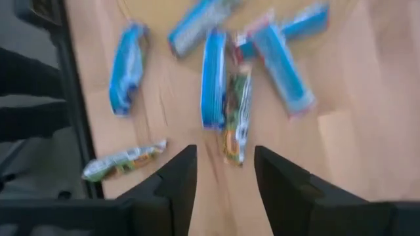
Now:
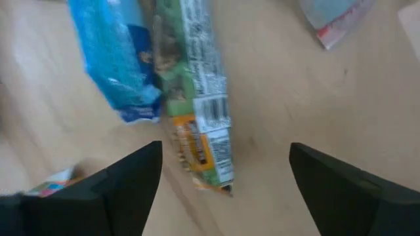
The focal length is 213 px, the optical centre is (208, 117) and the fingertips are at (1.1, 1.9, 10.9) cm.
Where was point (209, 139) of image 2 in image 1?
[239, 142]
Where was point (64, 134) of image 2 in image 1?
[165, 125]
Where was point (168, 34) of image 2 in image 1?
[234, 99]
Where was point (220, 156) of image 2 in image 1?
[241, 150]
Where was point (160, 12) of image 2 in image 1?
[235, 91]
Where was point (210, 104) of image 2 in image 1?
[242, 129]
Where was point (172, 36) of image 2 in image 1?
[236, 100]
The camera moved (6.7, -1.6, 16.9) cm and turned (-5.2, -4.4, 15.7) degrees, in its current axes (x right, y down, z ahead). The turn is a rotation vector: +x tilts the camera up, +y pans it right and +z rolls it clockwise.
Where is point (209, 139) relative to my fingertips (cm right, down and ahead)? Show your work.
Same point in image 1: (239, 142)
Lens distortion: small
Corrected for the turn = (239, 142) rotated by (5.2, 4.4, -15.7) degrees = (259, 111)
Parallax in x = 259 − 209 = 50 px
Pixels from centre = 259 − 208 = 51 px
Depth = (focal length × move right − pixels from centre × move ahead) ÷ parallax = (213 × 6.7 − 51 × 16.9) ÷ 50 = (1427.1 − 861.9) ÷ 50 = 565.2 ÷ 50 = 11.3 cm
Right of the camera = (x − centre x) × depth ÷ focal length = (209 − 208) × 11.3 ÷ 213 = 0.1 cm
Down from the camera = (y − centre y) × depth ÷ focal length = (139 − 117) × 11.3 ÷ 213 = 1.2 cm
From the fingertips = (right, down, depth) − fingertips = (0.1, 1.2, 11.3) − (1.1, 1.9, 10.9) = (-1.0, -0.7, 0.4) cm
Between the fingers? maybe
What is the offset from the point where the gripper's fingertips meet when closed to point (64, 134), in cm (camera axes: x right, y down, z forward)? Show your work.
Same point in image 1: (165, 125)
Lens distortion: small
Corrected for the turn = (165, 125) rotated by (5.2, 4.4, -15.7) degrees = (183, 115)
Parallax in x = 183 − 64 = 119 px
Pixels from centre = 183 − 208 = -25 px
Depth = (focal length × move right − pixels from centre × move ahead) ÷ parallax = (213 × 6.7 − (-25) × 16.9) ÷ 119 = (1427.1 − (-422.5)) ÷ 119 = 1849.6 ÷ 119 = 15.5 cm
Right of the camera = (x − centre x) × depth ÷ focal length = (64 − 208) × 15.5 ÷ 213 = -10.5 cm
Down from the camera = (y − centre y) × depth ÷ focal length = (134 − 117) × 15.5 ÷ 213 = 1.2 cm
From the fingertips = (right, down, depth) − fingertips = (-10.5, 1.2, 15.5) − (1.1, 1.9, 10.9) = (-11.6, -0.7, 4.6) cm
Between the fingers? no
